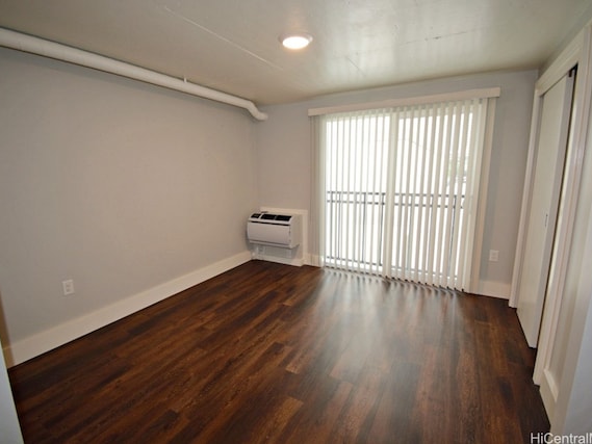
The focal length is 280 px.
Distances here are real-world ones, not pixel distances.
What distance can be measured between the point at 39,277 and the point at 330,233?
123 inches

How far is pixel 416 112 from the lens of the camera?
3260mm

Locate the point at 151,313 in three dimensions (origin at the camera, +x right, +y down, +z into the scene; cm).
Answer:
(-144, 91, 276)

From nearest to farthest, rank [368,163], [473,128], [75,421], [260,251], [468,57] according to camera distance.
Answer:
1. [75,421]
2. [468,57]
3. [473,128]
4. [368,163]
5. [260,251]

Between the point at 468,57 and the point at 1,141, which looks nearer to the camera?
the point at 1,141

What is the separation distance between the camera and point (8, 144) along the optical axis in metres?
1.88

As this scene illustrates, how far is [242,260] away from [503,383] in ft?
10.6

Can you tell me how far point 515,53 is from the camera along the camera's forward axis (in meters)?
2.42

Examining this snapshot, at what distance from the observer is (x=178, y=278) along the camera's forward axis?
127 inches

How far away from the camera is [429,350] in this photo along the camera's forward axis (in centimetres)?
226

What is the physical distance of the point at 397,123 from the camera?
11.0ft

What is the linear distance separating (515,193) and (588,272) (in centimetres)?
207

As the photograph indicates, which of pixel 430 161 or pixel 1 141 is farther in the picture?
pixel 430 161

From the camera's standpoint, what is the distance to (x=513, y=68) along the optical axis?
109 inches

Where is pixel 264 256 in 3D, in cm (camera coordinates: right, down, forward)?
(-50, 54, 442)

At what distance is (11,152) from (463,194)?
4014 mm

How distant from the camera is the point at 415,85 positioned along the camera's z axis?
325 cm

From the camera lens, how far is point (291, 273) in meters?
3.88

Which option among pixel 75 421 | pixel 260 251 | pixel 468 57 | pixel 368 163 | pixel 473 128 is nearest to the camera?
pixel 75 421

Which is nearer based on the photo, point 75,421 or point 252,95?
point 75,421

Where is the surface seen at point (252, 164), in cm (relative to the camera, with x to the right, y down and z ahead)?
(-68, -87, 433)

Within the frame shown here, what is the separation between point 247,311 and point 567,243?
245 cm

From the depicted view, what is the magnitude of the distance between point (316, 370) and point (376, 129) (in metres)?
2.74
